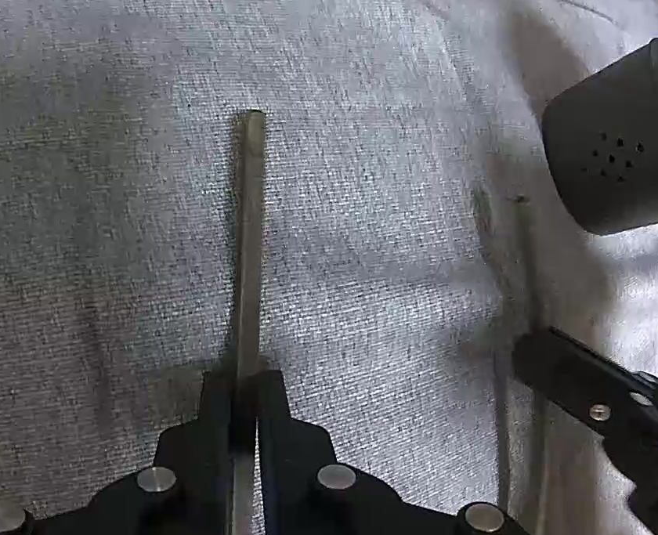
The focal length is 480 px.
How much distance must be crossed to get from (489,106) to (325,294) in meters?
0.11

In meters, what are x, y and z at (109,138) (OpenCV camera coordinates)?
(-0.057, -0.035, 0.115)

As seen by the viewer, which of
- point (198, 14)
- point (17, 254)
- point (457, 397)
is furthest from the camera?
point (457, 397)

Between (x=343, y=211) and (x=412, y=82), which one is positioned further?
(x=412, y=82)

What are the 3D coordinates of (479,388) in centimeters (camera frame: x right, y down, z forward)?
(5.3, 4.1, 15.8)

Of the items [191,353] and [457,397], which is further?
[457,397]

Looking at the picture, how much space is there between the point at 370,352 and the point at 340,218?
0.133 feet

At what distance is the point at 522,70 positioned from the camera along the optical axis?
0.662ft

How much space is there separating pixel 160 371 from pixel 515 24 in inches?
8.83

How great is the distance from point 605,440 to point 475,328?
0.199ft

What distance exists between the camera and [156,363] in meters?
0.11

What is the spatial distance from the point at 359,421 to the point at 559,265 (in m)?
0.11

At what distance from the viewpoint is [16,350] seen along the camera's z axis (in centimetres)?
9.7

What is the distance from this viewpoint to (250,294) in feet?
0.41

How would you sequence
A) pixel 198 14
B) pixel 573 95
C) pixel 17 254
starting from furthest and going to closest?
pixel 573 95 > pixel 198 14 > pixel 17 254

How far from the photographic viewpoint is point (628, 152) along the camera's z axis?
163mm

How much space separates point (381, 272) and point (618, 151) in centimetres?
11.7

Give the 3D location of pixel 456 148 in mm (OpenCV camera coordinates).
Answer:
(48, -43, 170)

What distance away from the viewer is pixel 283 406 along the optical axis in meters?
0.11

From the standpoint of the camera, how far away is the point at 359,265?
143 mm

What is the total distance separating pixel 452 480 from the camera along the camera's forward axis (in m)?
0.15

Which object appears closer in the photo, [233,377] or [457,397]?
[233,377]

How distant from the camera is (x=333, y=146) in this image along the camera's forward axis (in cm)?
14.6
